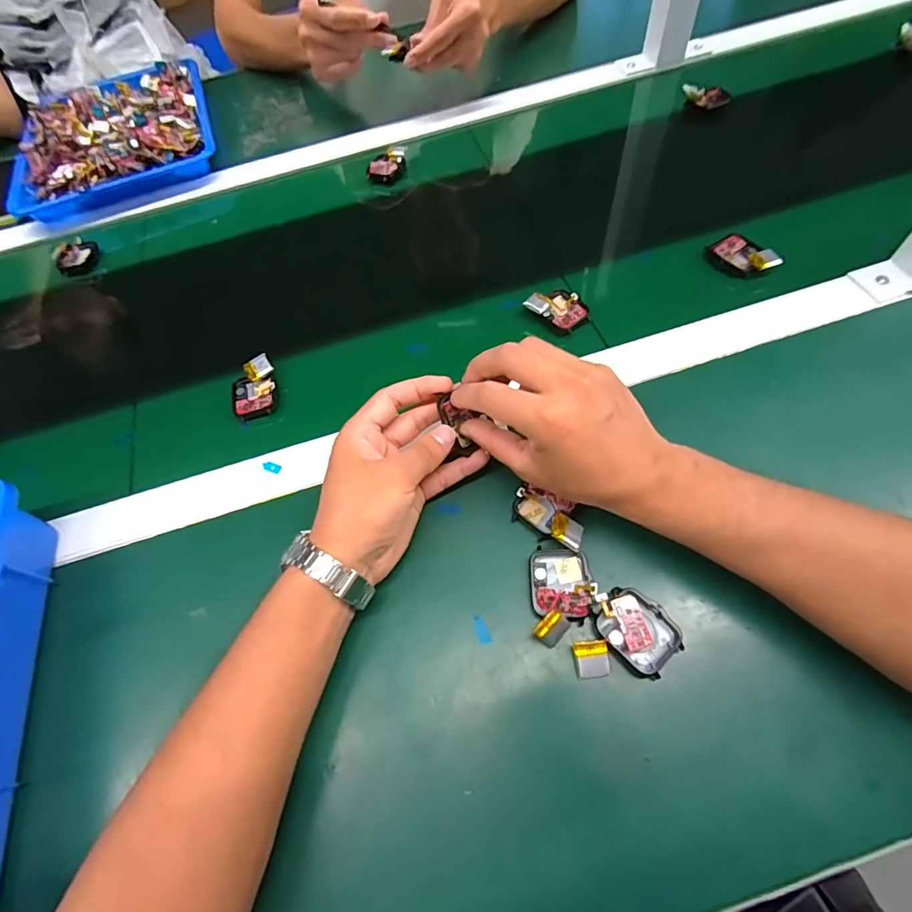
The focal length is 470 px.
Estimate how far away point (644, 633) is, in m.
0.279
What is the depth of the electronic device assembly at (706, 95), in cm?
55.6
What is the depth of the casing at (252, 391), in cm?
40.6
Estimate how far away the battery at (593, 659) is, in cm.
28.0
